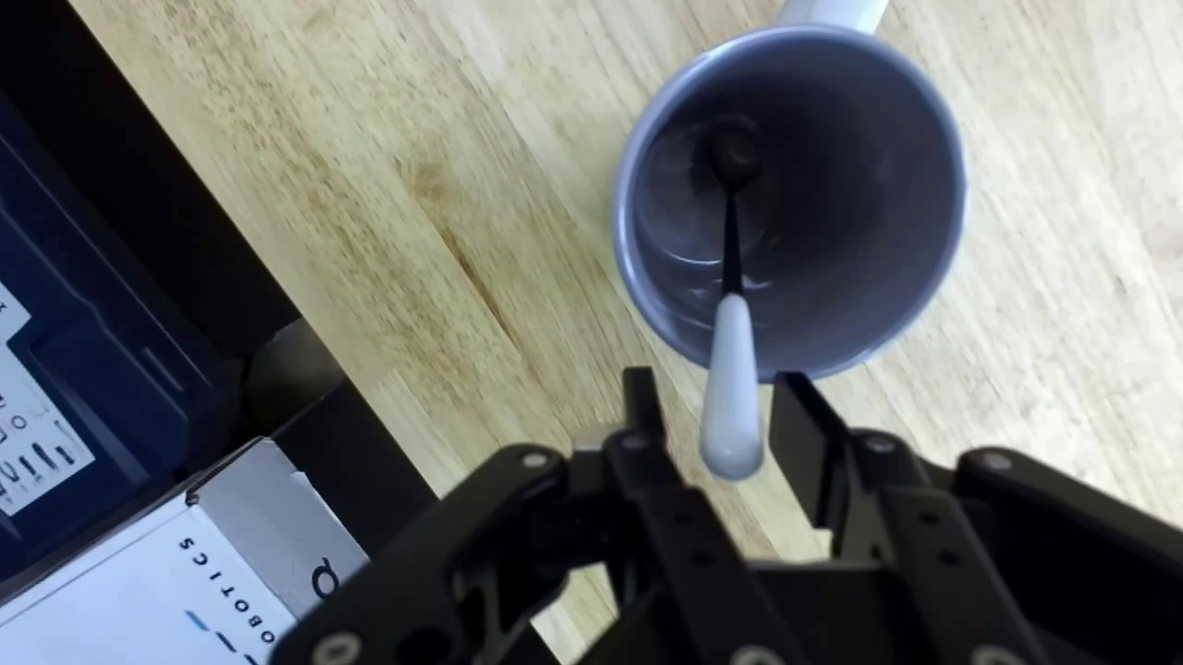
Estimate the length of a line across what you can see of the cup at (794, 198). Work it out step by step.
True span ≈ 8.4 cm
Edges: (633, 299), (945, 106)
Span in pixels = √((945 - 633)² + (299 - 106)²) = 367 px
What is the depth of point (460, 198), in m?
0.284
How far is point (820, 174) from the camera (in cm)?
23.2
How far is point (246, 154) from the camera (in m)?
0.279
